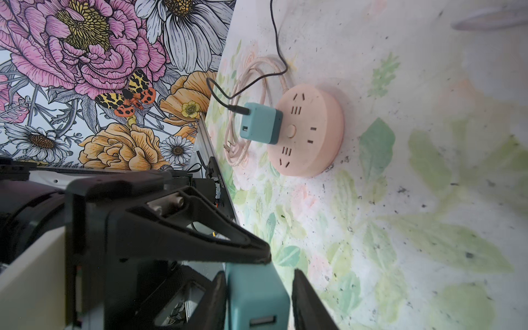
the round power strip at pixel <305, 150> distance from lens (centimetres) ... 20.3
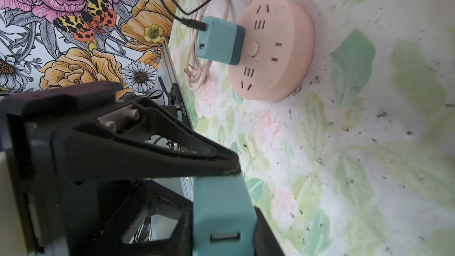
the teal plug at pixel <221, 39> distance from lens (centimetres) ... 20.2
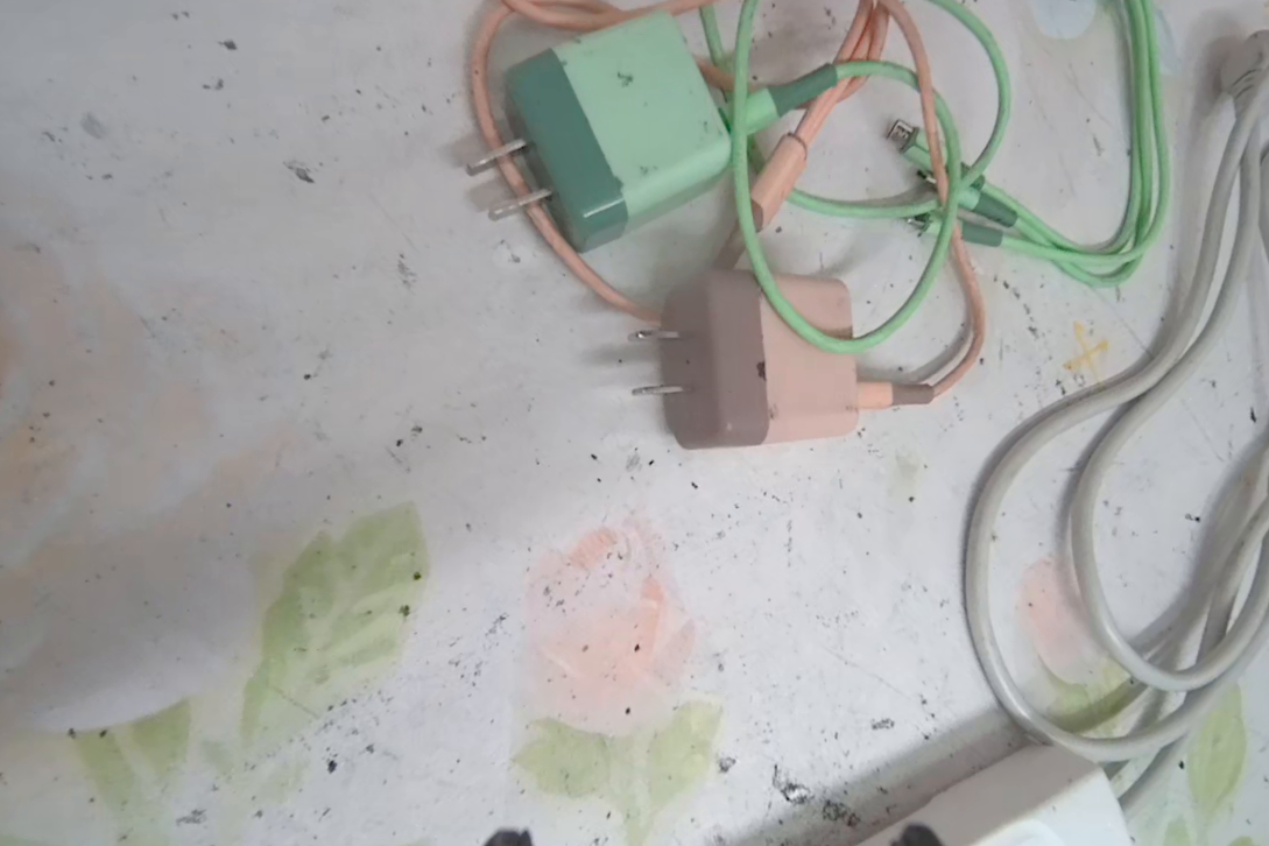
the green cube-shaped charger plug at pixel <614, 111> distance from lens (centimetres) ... 18.9
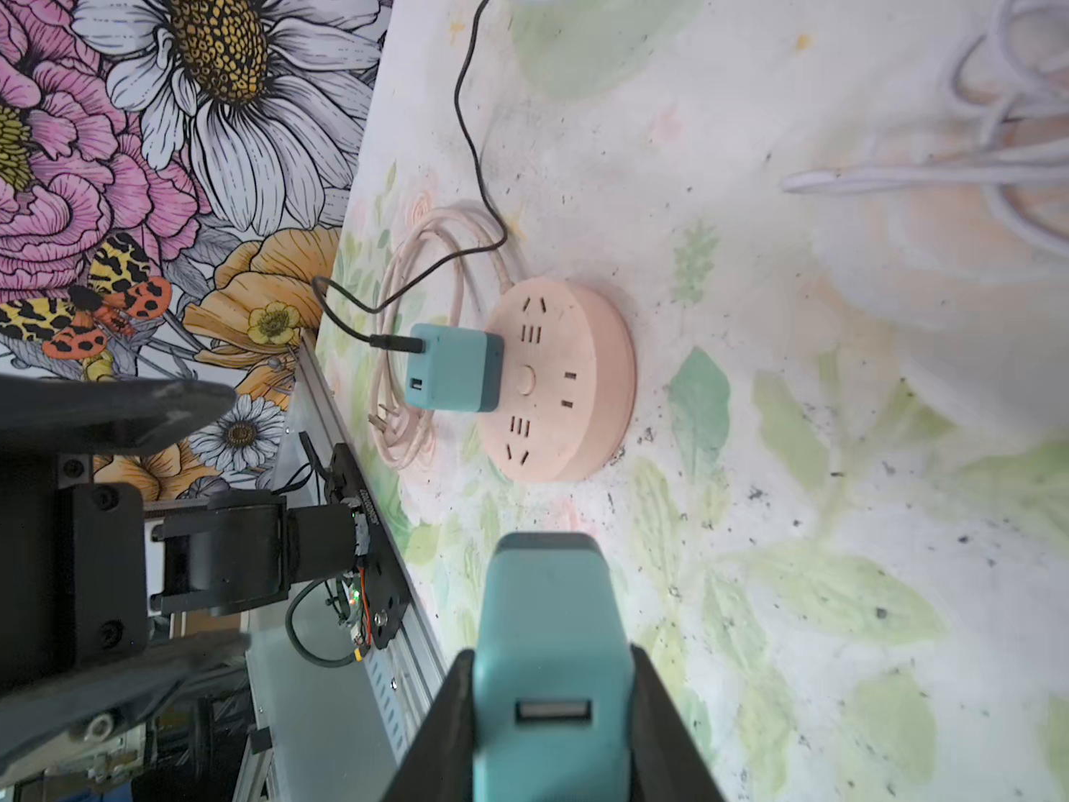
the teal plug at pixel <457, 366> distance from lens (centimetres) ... 24.9
